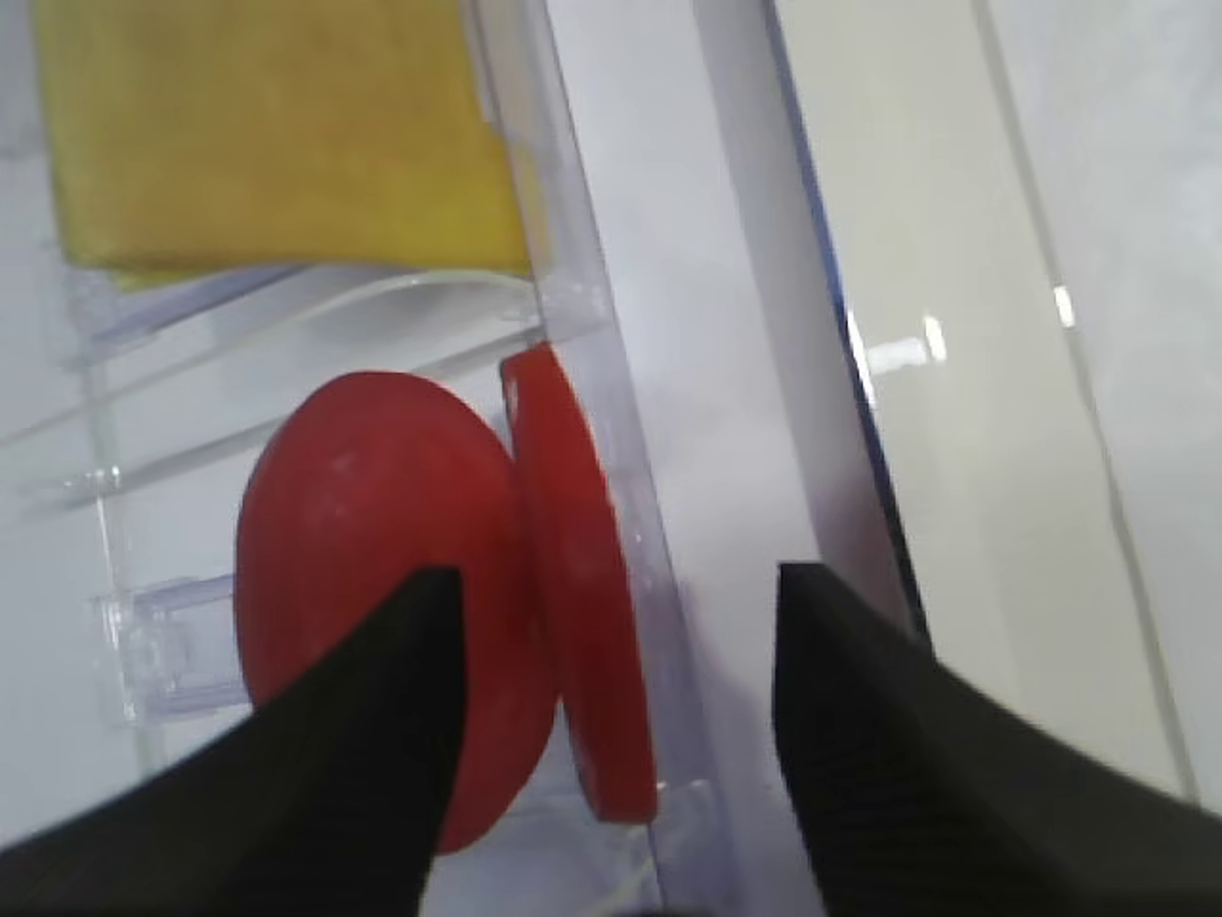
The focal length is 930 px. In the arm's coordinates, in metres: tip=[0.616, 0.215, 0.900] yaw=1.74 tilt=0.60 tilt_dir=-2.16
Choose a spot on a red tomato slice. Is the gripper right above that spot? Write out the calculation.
Red tomato slice: at (579, 558)
Going straight down, the gripper lands at: (782, 561)
Offset right in the image: about -0.013 m
Offset up in the image: about 0.007 m
Image right, in the arm's axes = (cos(yaw), sin(yaw)) = (cos(1.74), sin(1.74)) = (-0.168, 0.986)
Image up, in the arm's axes = (-sin(yaw), cos(yaw)) = (-0.986, -0.168)
Move = offset right * image right + offset up * image up = -0.013 * (-0.168, 0.986) + 0.007 * (-0.986, -0.168) = (-0.005, -0.014) m
Target = tip + move = (0.616, 0.215) + (-0.005, -0.014) = (0.611, 0.201) m
Distance to move = sqrt((-0.005)^2 + (-0.014)^2) = 0.015 m
Lined up (within 0.02 m)? 0.015 < 0.02, so yes
